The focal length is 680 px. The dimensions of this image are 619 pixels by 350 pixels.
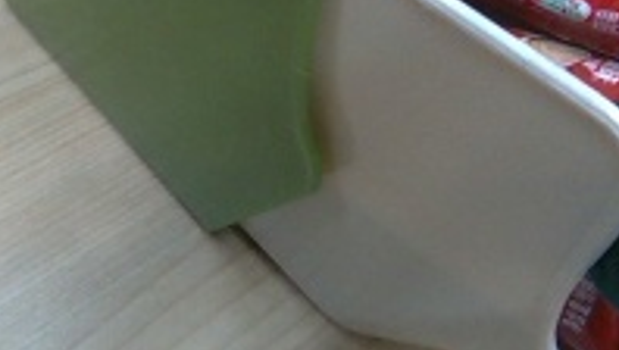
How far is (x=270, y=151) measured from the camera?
5.34 inches

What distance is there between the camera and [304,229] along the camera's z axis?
0.518 feet

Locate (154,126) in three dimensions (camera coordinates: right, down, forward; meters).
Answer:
(-0.042, -0.013, 0.179)

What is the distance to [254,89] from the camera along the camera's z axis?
12.7 centimetres

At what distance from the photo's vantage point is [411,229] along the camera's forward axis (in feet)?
0.37

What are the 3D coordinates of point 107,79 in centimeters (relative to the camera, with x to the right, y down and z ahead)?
(-5.8, -2.7, 18.6)

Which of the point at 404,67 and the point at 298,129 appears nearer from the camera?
the point at 404,67

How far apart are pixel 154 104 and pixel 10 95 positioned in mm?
69

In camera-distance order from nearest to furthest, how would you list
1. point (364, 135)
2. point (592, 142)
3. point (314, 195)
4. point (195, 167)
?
point (592, 142) → point (364, 135) → point (314, 195) → point (195, 167)

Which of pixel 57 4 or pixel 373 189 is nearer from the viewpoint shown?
pixel 373 189

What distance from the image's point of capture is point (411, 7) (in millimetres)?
82

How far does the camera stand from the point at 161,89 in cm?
16.1

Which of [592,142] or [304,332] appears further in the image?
[304,332]

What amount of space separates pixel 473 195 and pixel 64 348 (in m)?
0.12

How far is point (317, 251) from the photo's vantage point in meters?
0.16

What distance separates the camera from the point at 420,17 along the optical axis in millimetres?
82

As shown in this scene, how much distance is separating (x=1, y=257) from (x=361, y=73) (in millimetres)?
129

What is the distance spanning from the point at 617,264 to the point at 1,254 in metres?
0.15

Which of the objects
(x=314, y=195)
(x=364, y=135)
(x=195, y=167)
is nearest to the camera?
(x=364, y=135)

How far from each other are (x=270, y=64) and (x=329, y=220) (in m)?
0.04

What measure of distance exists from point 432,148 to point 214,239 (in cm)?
10.9

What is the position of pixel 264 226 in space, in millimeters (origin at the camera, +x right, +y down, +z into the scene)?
(-12, 13, 177)

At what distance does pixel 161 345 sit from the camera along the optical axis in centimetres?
17.6
